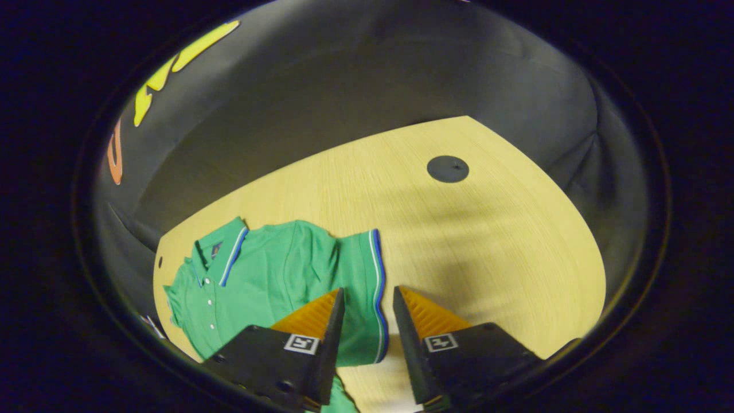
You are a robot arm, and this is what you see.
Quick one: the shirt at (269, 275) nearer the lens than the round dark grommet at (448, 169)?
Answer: yes
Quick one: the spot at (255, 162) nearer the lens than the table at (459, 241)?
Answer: no
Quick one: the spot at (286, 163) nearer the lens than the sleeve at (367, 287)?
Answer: no
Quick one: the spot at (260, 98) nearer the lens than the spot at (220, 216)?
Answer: yes
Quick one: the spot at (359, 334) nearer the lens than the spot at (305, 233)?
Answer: yes
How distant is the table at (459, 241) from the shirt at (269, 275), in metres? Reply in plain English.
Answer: They're about 0.197 meters apart.
